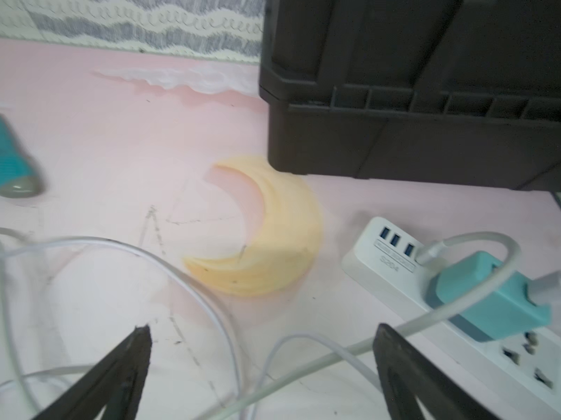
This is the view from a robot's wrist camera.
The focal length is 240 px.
Question: In the gripper's frame, what is the left/right and up/down move toward the white power strip at [537, 381] (inches)? Round it. Positive means left and up.
Answer: -7, -3

Question: The white power strip at [537, 381] — how far ahead of the fingertips along the approach axis (inches)? Round it.
Answer: 1

Question: Left/right offset of the teal charger at [504, 315] with respect to the end effector (inches)? Round it. Use signs: + is left.
Answer: -6

Question: If the gripper moves 0.6in in the direction it points, is it still short of the teal charger at [504, 315], or not? (Y/N)
Answer: Y

